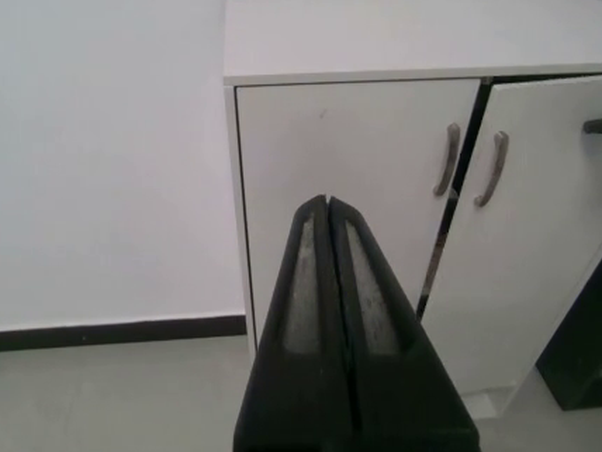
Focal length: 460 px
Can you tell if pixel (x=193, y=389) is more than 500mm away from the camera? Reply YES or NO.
YES.
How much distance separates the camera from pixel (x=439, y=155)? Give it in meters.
0.607m.
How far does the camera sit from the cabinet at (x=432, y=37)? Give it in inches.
23.7in.
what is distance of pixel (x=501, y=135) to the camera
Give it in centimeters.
58.9cm.
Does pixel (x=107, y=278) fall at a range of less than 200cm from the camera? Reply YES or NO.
YES.
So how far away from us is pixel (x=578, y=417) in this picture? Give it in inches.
46.4in.
